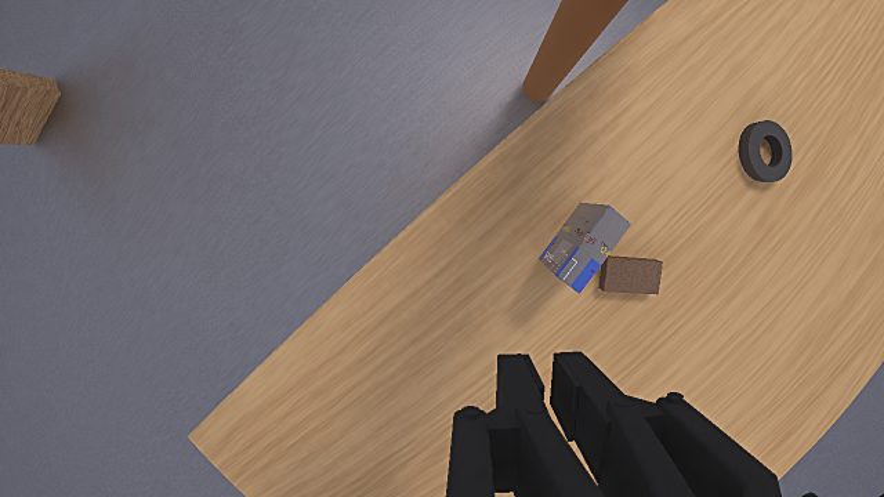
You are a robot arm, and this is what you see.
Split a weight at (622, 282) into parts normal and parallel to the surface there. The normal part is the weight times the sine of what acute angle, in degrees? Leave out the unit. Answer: 90
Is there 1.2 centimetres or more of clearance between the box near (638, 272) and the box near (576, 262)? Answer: Yes
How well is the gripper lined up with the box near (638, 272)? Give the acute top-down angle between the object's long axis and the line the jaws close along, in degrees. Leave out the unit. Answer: 4
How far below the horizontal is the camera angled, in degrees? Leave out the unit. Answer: 82
